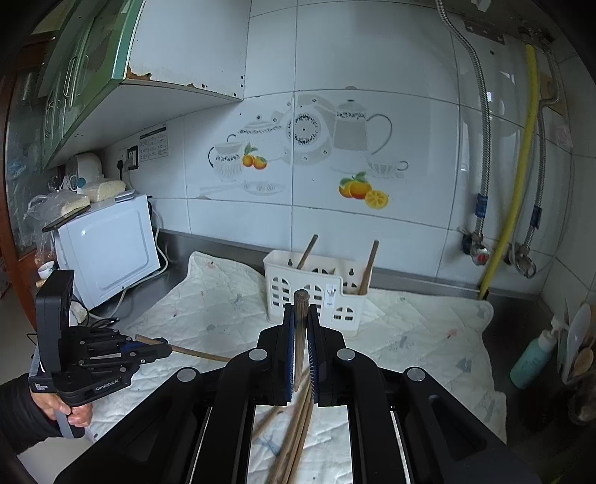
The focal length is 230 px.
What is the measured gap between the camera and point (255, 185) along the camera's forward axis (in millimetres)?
501

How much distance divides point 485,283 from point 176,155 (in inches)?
33.38

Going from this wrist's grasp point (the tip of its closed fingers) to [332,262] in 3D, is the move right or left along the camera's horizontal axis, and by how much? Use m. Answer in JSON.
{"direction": "right", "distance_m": 0.066}

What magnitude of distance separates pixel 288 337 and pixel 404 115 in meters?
0.43

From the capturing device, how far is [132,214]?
0.51 m

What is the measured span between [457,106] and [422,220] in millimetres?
244

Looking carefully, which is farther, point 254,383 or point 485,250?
point 485,250

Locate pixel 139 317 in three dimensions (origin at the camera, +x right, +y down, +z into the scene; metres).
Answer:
(-0.389, 0.157, 0.452)

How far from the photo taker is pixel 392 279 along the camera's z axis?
1.458ft

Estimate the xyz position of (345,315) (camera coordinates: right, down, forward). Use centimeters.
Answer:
(8.7, 11.4, 40.6)

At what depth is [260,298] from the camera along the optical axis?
1.780ft

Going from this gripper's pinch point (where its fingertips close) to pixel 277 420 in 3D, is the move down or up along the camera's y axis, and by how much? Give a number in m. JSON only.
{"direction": "down", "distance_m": 0.203}

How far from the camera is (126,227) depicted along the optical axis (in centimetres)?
50.2

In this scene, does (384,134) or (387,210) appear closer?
(384,134)

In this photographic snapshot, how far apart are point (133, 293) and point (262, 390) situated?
676 mm

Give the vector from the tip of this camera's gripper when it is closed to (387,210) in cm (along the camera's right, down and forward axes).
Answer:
(17.3, -12.0, 28.6)

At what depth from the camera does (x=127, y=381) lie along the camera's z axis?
14.6cm

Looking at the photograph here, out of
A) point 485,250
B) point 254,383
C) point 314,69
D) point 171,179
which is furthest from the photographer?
point 171,179

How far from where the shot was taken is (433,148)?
33.6cm

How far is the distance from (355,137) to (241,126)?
0.25 meters

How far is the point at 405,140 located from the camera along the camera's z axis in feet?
1.16

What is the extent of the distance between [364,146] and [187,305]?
524 millimetres

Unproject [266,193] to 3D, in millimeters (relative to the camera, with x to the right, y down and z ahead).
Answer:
(-70, -135, 498)

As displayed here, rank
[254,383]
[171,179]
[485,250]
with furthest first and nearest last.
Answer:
1. [171,179]
2. [485,250]
3. [254,383]

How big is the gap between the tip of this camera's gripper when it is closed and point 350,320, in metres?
0.31

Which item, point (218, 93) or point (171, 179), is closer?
point (218, 93)

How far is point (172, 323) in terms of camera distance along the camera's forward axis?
43.6 centimetres
